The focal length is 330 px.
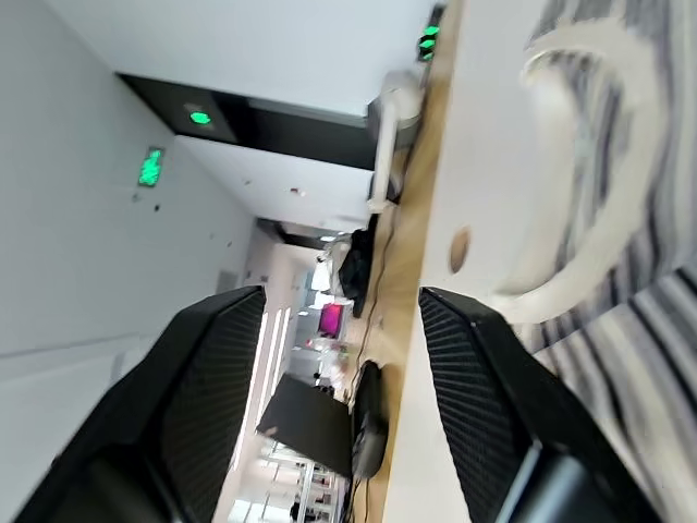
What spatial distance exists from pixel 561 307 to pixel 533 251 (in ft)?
0.16

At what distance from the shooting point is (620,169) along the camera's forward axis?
13.9cm

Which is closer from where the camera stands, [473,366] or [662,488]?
[473,366]

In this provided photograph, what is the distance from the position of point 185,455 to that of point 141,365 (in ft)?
0.06

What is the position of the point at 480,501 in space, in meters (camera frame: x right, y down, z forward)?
(0.027, 0.045, 0.067)

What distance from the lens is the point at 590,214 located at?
15.2 cm

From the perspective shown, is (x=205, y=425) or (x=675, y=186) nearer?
(x=205, y=425)

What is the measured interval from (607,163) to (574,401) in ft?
0.45

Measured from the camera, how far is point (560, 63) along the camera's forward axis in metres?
0.18

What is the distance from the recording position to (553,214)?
0.18 metres

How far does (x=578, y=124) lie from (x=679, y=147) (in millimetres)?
64

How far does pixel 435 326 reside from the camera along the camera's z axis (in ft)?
0.31

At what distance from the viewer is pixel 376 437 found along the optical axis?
47.9 cm

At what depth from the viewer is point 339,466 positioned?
2.451 feet

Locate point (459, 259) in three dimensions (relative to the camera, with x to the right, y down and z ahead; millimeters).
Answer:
(105, -19, 318)

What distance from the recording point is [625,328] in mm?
127

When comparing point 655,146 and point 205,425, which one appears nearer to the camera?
point 205,425

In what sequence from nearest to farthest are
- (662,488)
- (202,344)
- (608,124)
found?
(202,344) → (662,488) → (608,124)

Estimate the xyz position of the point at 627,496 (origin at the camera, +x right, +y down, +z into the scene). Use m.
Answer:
(0.040, 0.031, 0.047)

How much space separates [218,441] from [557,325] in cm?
16.0

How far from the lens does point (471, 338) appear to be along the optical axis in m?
0.07

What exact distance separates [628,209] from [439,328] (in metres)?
0.10

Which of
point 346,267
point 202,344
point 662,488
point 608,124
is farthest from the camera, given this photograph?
point 346,267
